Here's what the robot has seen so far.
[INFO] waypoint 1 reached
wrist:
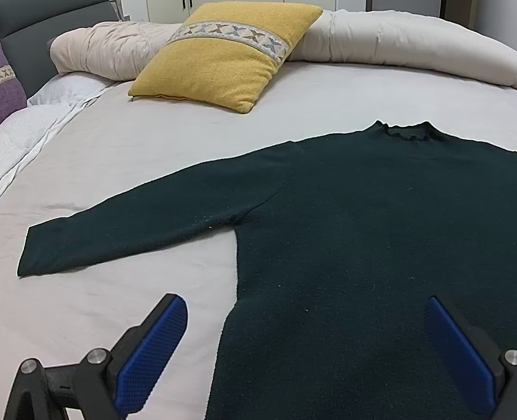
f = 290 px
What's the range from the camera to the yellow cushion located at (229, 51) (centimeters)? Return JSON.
{"result_cm": 58.7}
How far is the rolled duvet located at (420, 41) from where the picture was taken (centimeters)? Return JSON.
{"result_cm": 63.4}
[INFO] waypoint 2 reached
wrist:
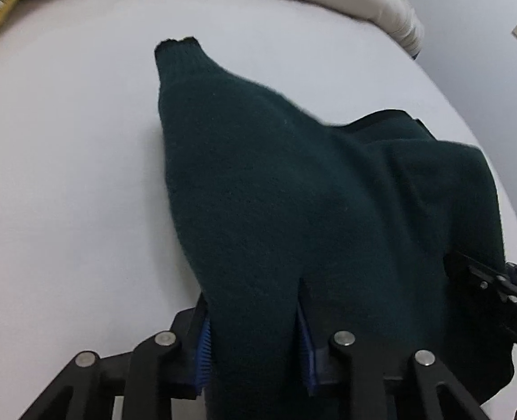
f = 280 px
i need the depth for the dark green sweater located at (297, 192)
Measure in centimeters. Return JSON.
{"result_cm": 12.0}
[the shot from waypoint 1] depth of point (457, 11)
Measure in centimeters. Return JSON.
{"result_cm": 154.7}
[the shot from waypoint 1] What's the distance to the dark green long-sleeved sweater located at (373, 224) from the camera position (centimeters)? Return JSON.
{"result_cm": 29.1}
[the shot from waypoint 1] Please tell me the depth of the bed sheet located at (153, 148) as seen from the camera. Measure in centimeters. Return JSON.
{"result_cm": 50.1}
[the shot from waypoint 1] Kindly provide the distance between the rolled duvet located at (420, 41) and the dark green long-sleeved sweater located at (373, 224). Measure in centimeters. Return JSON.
{"result_cm": 69.8}
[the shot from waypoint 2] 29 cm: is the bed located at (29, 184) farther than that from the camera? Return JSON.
{"result": false}
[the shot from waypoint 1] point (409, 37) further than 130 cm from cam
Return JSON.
{"result": false}
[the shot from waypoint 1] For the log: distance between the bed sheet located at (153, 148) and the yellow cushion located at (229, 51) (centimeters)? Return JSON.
{"result_cm": 28.8}
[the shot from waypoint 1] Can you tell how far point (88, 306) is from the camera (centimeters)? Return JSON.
{"result_cm": 27.0}
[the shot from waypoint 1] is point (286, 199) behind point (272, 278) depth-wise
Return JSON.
{"result": true}
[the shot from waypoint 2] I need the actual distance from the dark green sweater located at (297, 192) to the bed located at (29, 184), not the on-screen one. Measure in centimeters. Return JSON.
{"result_cm": 19.0}
